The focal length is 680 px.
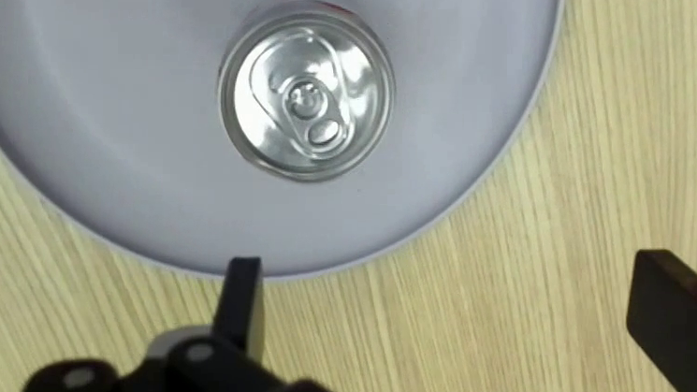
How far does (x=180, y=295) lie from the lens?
1.154 ft

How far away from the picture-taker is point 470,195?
34.0 centimetres

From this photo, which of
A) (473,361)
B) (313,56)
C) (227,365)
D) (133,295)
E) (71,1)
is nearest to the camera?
(227,365)

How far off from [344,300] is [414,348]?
0.161 feet

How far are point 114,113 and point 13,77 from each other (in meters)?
0.046

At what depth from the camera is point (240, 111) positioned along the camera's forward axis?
0.688ft

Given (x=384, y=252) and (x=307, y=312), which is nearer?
(x=384, y=252)

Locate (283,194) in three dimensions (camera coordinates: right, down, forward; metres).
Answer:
(-0.032, -0.001, 0.331)

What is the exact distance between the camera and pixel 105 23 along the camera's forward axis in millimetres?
297

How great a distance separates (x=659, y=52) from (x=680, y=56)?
1.0cm

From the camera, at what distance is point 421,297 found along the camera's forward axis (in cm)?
36.1

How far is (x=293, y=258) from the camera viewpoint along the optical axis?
1.116ft

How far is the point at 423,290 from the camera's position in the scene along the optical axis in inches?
14.14

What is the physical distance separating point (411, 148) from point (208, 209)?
10.3 centimetres

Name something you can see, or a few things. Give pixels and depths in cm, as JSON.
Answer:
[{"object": "silver Coke can", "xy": [307, 100], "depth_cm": 20.8}]

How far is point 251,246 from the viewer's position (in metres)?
0.337

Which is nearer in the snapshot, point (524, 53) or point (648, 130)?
point (524, 53)

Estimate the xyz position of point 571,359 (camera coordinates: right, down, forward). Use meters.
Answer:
(0.122, 0.090, 0.380)
